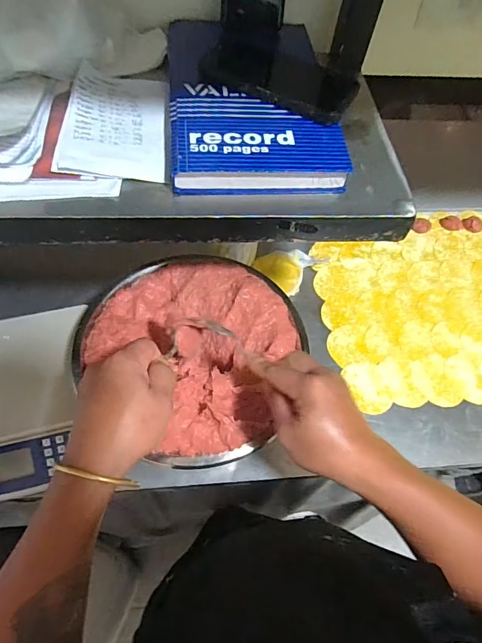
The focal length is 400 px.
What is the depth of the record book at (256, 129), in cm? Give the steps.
Edge pixels: (169, 149), (348, 150)
Actual span ≈ 20.3 cm
Span in the image = √((348 - 169)² + (150 - 149)²) = 179 px
Depth = focal length × actual span / span in the image = 400 × 20.3 / 179 = 45.4 cm
